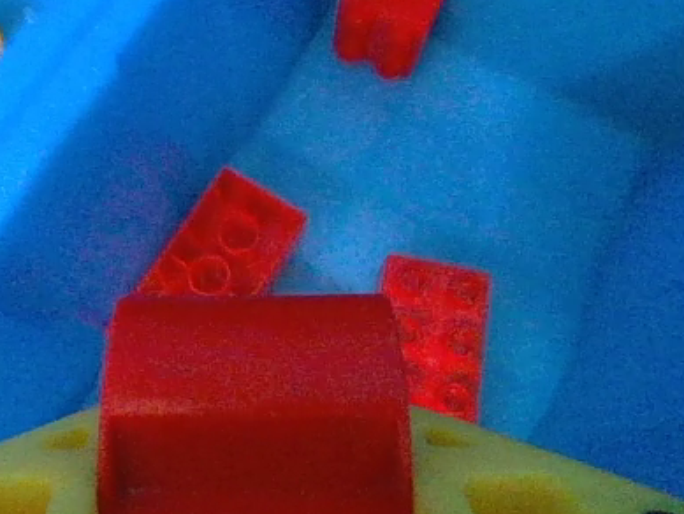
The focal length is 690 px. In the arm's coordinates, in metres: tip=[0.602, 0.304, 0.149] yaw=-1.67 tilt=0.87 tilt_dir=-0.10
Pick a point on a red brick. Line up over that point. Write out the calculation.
Red brick: pixel (254, 407)
Going straight down, the gripper lands at: (255, 440)
Error right in the image ≈ 0.000 m
Error up in the image ≈ 0.001 m
Image right, in the arm's axes = (cos(yaw), sin(yaw)) = (cos(-1.67), sin(-1.67)) = (-0.099, -0.995)
Image up, in the arm's axes = (-sin(yaw), cos(yaw)) = (0.995, -0.099)
Move = error right × image right + error up × image up = 0.000 × (-0.099, -0.995) + 0.001 × (0.995, -0.099) = (0.001, 0.000) m
New position = tip + move = (0.602, 0.304) + (0.001, 0.000) = (0.603, 0.304) m
Length of the move = √(0.001² + 0.000²) = 0.001 m
Lined up already (within 0.02 m)? 0.001 < 0.02, so yes
